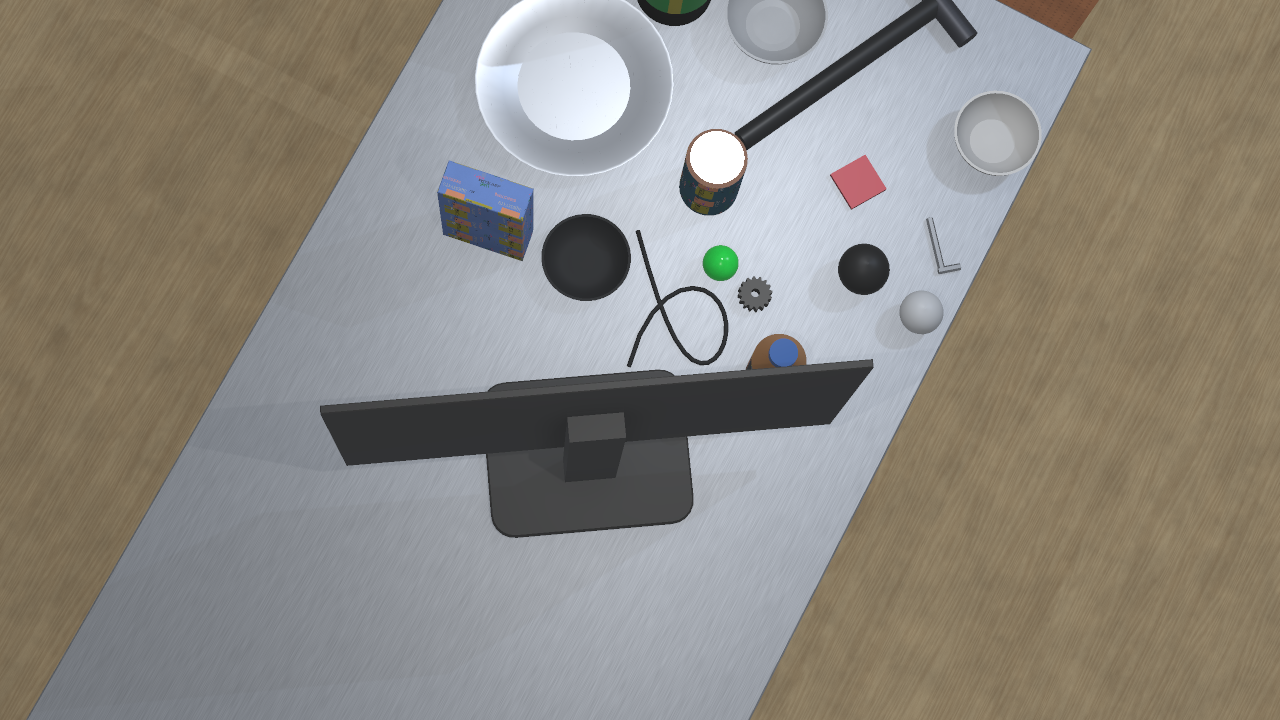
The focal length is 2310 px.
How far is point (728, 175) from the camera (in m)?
2.455
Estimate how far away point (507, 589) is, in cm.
248.0
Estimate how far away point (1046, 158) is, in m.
3.357
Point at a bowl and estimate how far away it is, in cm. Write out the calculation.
Pixel: (997, 133)
Edges: (954, 133), (1041, 133)
Apparent size = 1041 - 954 = 87 px
Real size ≈ 9.7 cm
Depth = focal length · real size / apparent size = 2310 · 9.7 / 87 = 257.6 cm
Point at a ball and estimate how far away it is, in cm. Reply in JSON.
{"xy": [720, 263], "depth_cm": 252.1}
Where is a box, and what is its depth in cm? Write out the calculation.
Pixel: (486, 210)
Edges: (437, 194), (532, 226)
Apparent size = √((532 - 437)² + (226 - 194)²) = 100 px
Real size ≈ 10.5 cm
Depth = focal length · real size / apparent size = 2310 · 10.5 / 100 = 242.6 cm
